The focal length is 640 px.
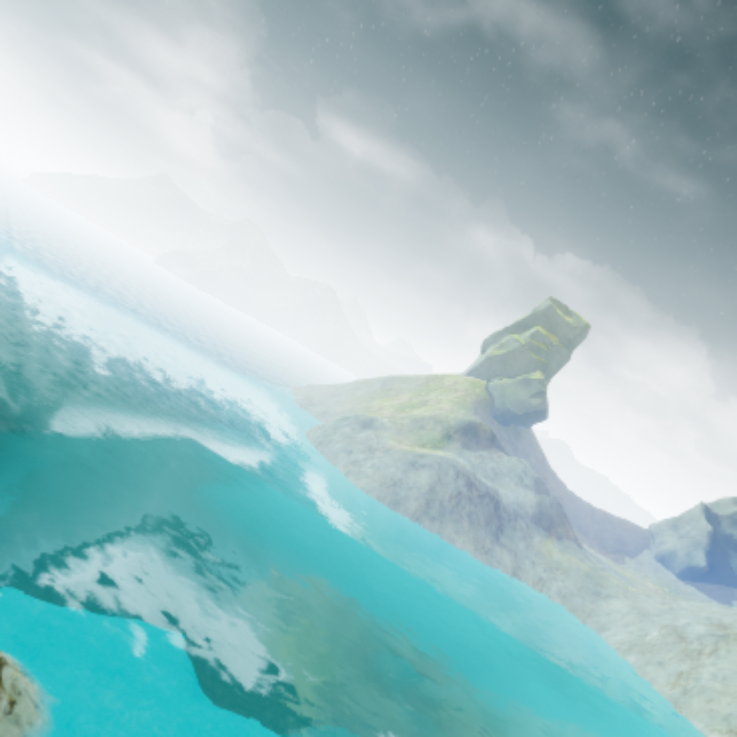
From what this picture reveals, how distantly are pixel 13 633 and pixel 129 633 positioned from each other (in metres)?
2.56

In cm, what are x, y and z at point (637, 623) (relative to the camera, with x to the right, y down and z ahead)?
(1706, 1611, 3920)

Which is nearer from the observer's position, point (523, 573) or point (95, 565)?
point (95, 565)

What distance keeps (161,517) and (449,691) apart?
18853mm

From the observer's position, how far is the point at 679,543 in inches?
2471

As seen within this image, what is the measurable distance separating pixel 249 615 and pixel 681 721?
2244 cm

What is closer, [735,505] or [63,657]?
[63,657]

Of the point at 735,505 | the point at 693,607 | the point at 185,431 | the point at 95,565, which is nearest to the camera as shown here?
the point at 95,565

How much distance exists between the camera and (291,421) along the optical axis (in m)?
67.1

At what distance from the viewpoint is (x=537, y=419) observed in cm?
7178

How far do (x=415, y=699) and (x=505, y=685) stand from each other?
17.0 feet

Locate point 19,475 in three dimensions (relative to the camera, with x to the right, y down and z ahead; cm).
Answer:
(-1876, 585, 3602)

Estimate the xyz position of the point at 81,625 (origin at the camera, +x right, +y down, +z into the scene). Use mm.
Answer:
(-6186, 5617, 14363)

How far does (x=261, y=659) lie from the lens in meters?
30.8

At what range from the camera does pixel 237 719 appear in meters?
14.1

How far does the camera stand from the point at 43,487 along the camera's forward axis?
3651 cm

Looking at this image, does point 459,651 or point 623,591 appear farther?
point 623,591

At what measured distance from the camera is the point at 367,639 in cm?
3235

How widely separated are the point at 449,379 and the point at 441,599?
4072cm

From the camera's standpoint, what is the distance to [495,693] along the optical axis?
30.7m

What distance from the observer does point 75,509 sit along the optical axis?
3735 centimetres

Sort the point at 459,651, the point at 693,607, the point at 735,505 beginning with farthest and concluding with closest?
the point at 735,505, the point at 693,607, the point at 459,651

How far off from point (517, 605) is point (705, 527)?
33.6 meters
